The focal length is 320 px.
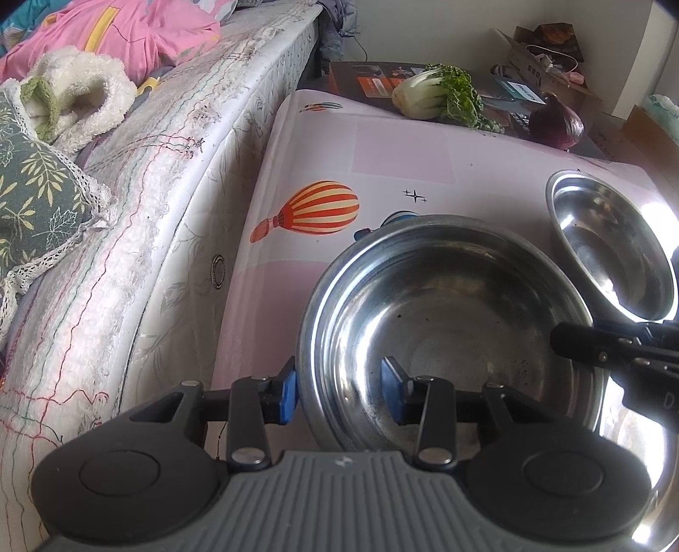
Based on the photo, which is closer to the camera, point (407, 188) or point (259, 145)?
point (407, 188)

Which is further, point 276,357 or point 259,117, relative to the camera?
point 259,117

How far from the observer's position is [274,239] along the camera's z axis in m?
0.243

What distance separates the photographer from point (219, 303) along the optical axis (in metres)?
0.365

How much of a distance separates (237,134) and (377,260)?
0.355 metres

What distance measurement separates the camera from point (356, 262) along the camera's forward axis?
0.160 meters

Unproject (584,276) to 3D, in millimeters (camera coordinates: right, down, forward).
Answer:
(171, -9, 175)

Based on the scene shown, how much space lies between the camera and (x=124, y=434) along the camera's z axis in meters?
0.057

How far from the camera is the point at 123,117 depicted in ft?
0.892

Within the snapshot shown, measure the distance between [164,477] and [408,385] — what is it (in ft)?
0.273

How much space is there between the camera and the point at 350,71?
1.735 feet

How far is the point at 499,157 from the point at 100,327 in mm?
392

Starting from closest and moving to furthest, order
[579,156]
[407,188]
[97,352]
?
[97,352] → [407,188] → [579,156]

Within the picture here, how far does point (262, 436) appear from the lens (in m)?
0.068

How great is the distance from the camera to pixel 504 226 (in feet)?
0.813

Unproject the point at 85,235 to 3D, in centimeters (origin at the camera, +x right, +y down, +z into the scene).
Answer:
(-18.3, -3.9, 16.8)

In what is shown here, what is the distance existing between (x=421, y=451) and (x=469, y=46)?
6.007ft

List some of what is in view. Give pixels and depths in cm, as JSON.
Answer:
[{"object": "bed", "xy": [148, 212], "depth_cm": 20.0}, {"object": "table", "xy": [403, 149], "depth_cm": 29.8}]
